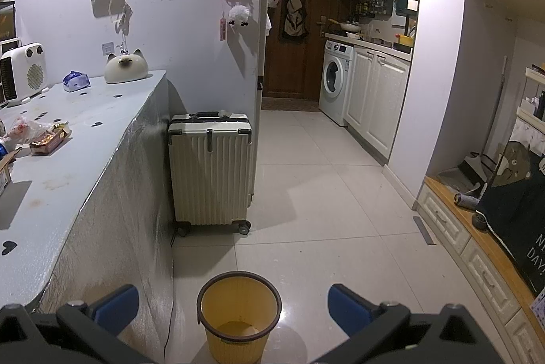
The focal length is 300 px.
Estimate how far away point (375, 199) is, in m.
1.718
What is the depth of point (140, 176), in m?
0.685
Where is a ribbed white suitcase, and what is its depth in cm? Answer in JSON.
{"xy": [210, 146], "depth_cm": 115.2}
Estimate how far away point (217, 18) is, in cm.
103.0
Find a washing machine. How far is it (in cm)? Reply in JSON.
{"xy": [339, 55], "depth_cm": 244.5}
